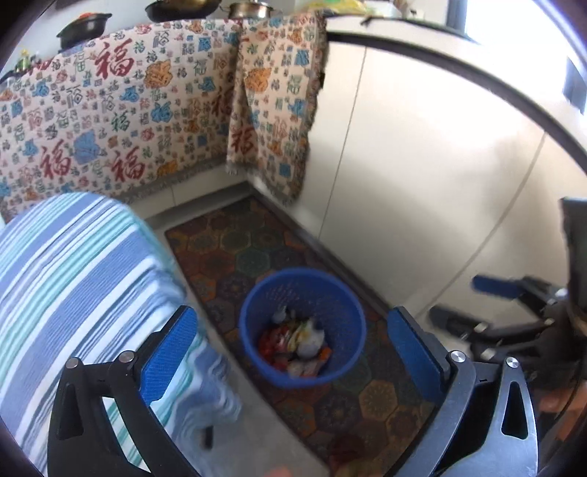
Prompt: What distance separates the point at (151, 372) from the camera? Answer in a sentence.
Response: Its depth is about 5.8 centimeters.

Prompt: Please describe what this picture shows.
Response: The picture shows a gripper with two dark fingers above a floor with a hexagonal pattern, where a round blue tub holding assorted small items stands between a surface covered in striped cloth and a smooth white panel, with a patterned cloth behind.

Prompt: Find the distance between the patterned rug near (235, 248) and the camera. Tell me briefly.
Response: About 85.7 centimeters.

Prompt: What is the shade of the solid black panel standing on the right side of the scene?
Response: The panel on the right is white, not black.

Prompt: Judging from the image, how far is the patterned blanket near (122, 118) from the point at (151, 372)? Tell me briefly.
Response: Around 68.4 centimeters, point to point.

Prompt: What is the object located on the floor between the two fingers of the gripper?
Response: It is a round blue tub with several small items inside.

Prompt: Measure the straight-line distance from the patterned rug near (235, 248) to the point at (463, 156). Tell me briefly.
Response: Close to 79.2 centimeters.

